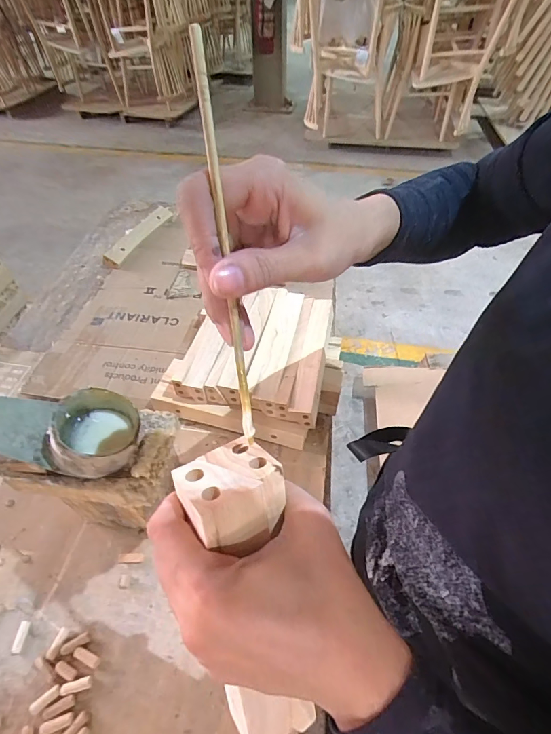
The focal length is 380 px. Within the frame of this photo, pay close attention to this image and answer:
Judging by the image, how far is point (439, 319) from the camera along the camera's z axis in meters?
1.832

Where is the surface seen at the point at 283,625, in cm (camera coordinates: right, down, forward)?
(0.4, 11.8, 17.3)

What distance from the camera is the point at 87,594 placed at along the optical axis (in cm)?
46.5

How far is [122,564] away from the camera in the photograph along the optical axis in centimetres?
48.3

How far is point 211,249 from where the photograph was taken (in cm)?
18.2

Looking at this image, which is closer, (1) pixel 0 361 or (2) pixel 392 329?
(1) pixel 0 361

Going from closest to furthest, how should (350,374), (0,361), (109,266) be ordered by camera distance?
(0,361)
(109,266)
(350,374)

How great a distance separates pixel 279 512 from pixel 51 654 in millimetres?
398

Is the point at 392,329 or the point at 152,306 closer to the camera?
the point at 152,306

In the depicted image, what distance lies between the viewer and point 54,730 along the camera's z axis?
1.251 feet

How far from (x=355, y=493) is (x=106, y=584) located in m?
1.017

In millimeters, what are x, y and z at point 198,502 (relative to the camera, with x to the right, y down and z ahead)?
(-38, 66, 186)

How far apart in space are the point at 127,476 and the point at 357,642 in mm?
316

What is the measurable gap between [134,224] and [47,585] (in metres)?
0.877

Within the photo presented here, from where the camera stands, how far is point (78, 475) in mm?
388

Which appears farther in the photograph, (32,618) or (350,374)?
(350,374)

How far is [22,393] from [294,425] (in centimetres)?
47.0

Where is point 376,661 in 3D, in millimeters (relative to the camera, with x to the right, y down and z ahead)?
(46, 133, 172)

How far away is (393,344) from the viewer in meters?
1.809

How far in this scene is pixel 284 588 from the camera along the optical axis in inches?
7.00

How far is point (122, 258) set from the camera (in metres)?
0.887

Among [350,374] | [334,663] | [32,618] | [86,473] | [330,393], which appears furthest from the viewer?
[350,374]

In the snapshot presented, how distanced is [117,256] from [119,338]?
26.2 centimetres
